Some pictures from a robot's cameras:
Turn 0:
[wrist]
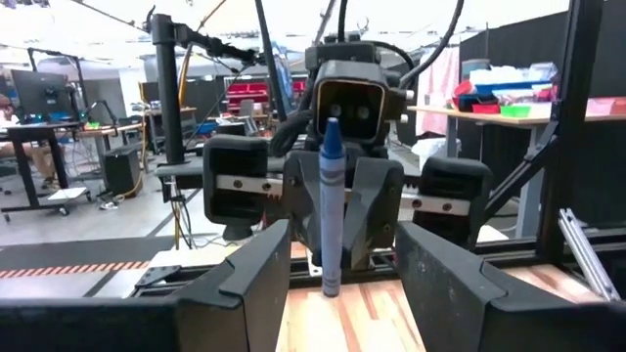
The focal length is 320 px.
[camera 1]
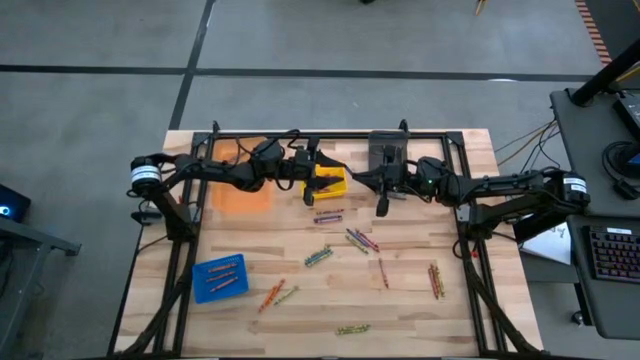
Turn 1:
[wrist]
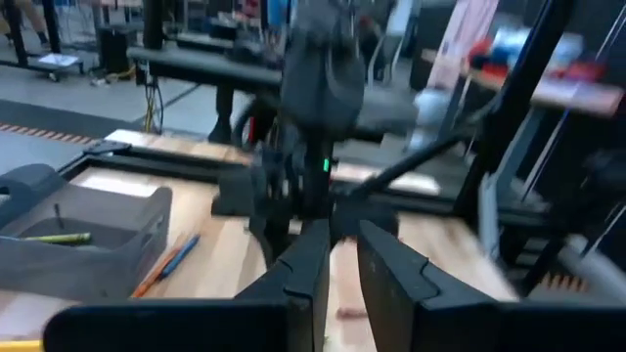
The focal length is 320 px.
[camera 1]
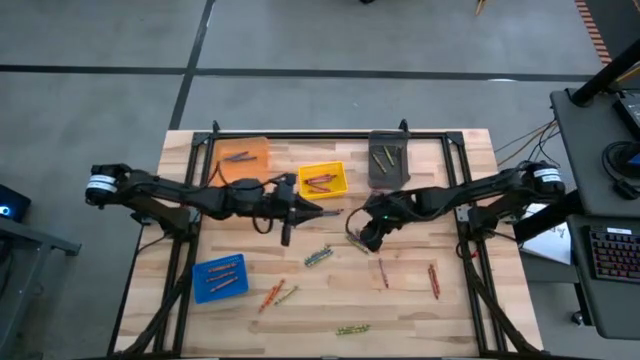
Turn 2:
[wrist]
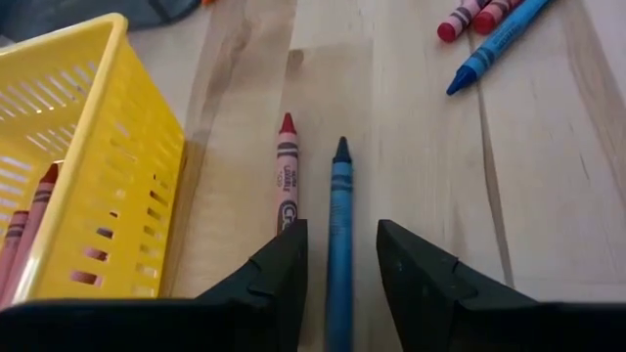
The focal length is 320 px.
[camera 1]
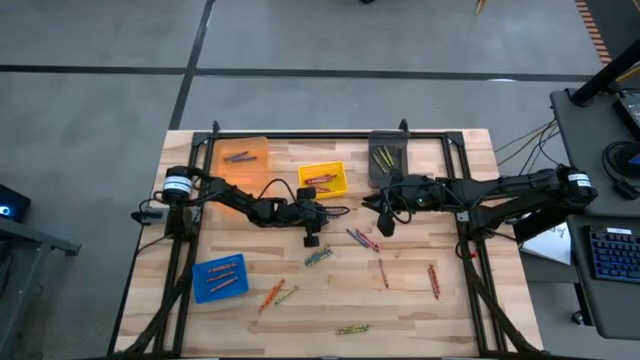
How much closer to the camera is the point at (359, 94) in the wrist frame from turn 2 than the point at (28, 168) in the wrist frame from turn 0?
318.3cm.
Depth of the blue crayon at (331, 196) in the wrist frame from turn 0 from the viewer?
11.1cm.
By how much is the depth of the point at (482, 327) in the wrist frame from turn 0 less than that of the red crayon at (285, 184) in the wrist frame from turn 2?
6.4cm.
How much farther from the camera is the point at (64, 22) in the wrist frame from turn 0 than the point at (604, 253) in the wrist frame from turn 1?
216.1cm.
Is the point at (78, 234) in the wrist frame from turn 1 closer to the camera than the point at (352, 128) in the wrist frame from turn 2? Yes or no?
No.
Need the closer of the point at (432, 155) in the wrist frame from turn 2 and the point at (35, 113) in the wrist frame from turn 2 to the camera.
The point at (432, 155) in the wrist frame from turn 2.
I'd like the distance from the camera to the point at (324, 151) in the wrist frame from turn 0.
10.3cm.
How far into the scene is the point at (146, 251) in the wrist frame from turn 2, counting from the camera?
11.4cm.
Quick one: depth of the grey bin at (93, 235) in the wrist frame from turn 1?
42.8cm.
